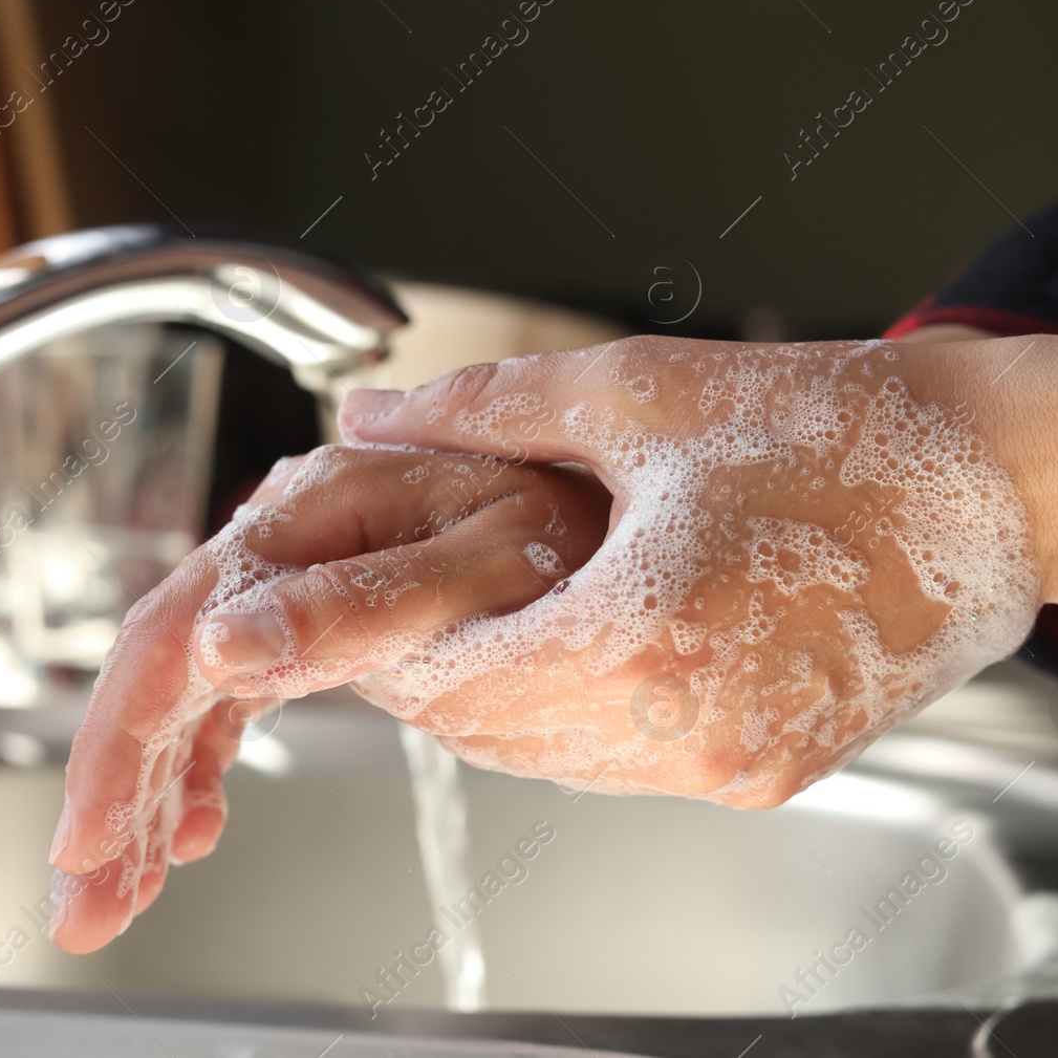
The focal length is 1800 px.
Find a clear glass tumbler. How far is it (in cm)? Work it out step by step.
Pixel: (89, 483)
Opposite edges: (19, 651), (156, 325)
Size in pixels = sqrt((156 - 19)^2 + (651 - 325)^2) = 354 px
Actual size ≈ 11.5 cm
Distance = focal length * actual size / size in pixels = 1800 * 11.5 / 354 = 58.5 cm
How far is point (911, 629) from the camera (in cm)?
27.1
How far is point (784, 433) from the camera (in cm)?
26.7
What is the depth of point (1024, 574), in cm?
27.3
